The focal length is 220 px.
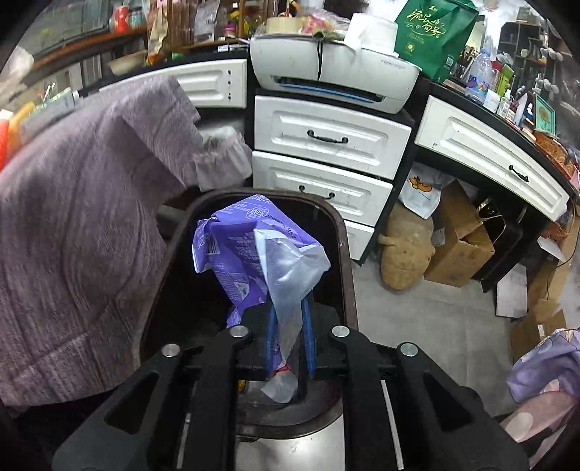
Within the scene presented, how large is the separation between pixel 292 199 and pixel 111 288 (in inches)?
10.30

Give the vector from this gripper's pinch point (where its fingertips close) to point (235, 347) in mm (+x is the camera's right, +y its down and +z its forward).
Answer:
(-21, 3, -60)

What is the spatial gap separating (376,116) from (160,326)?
60.3 centimetres

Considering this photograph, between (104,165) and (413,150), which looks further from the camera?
(413,150)

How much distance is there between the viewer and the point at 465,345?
2.093 ft

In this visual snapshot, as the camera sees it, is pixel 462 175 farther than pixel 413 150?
Yes

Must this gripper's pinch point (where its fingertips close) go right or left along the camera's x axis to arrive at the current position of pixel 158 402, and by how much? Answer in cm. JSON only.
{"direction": "left", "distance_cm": 3.7}

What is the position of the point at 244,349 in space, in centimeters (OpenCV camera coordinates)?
(-1.7, 4.1, 7.1)

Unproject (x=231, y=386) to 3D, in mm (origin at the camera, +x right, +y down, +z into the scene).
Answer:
(-18, 45, 53)

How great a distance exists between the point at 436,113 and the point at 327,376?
0.612 meters

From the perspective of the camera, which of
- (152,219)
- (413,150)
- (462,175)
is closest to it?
(152,219)

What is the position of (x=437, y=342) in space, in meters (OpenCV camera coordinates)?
(0.573, 0.423, 0.661)

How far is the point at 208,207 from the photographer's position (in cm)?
30.0

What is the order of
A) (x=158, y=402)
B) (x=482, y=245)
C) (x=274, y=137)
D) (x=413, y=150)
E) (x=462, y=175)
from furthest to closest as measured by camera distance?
(x=462, y=175) → (x=482, y=245) → (x=274, y=137) → (x=413, y=150) → (x=158, y=402)

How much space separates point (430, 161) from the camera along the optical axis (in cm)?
78.5

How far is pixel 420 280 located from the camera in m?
0.859

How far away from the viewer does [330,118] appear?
0.516 m

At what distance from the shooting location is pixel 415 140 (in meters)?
0.490

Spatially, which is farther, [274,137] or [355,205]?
[355,205]

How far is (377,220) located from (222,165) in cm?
53.0

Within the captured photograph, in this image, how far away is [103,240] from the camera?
0.147m

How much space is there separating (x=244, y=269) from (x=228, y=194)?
0.191m

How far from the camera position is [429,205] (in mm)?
738

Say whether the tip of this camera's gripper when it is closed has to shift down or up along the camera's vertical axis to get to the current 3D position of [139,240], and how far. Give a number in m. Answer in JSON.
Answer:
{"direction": "up", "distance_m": 0.031}

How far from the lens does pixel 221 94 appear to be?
52.6 cm

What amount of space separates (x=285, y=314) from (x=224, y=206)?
25.0cm

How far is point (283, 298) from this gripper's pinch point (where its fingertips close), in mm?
32
